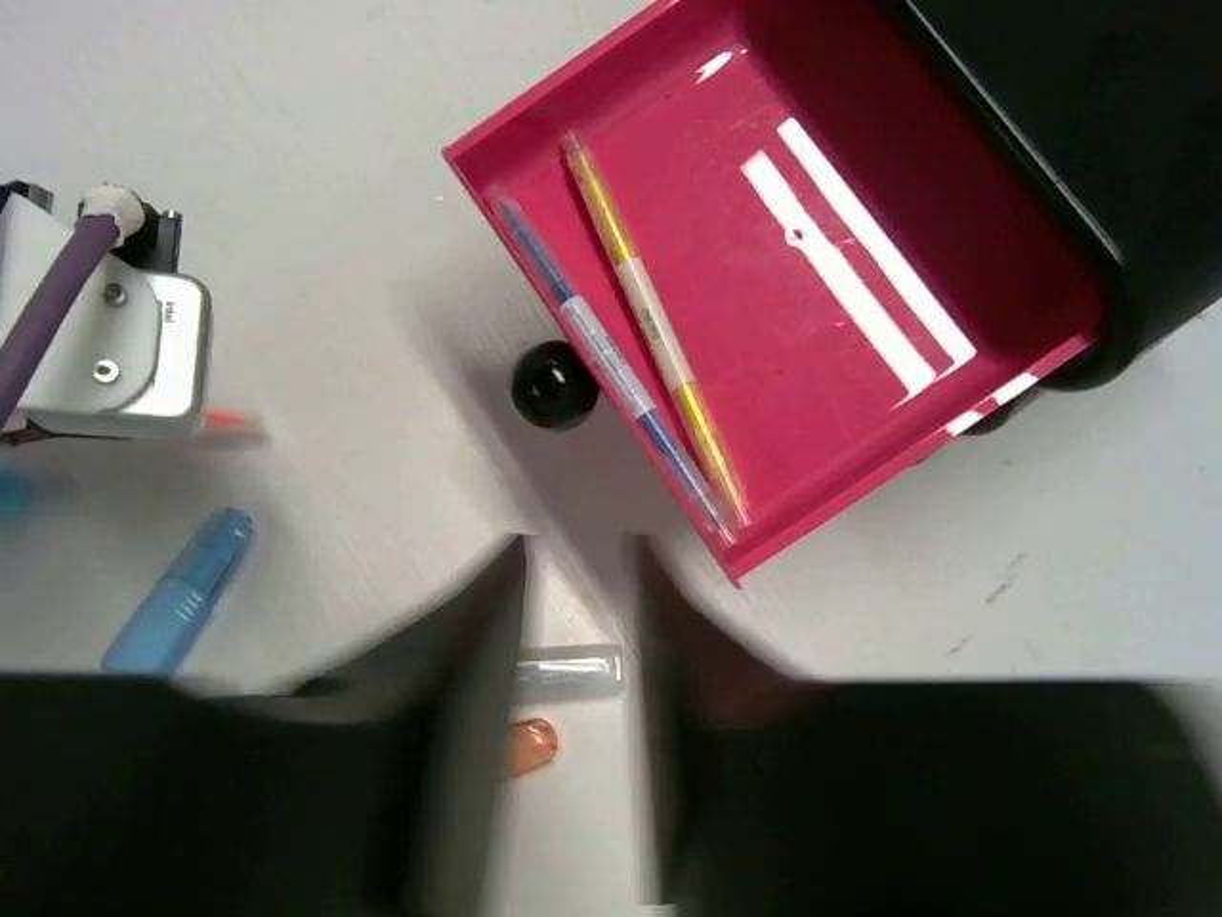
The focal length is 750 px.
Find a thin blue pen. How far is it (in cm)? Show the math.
Location: (587, 329)
Edge pixels: (498, 199), (732, 539)
Size in the image = √((732 − 498)² + (539 − 199)²) = 413 px
True size ≈ 14.6 cm
Depth = focal length × true size / size in the image = 750 × 14.6 / 413 = 26.5 cm
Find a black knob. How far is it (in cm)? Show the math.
Location: (554, 390)
Edge pixels: (526, 352), (576, 424)
Size in the image = √((576 − 526)² + (424 − 352)²) = 88 px
True size ≈ 2.9 cm
Depth = focal length × true size / size in the image = 750 × 2.9 / 88 = 24.7 cm
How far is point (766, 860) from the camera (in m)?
0.033
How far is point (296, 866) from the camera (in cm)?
4.5
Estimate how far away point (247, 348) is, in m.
0.360
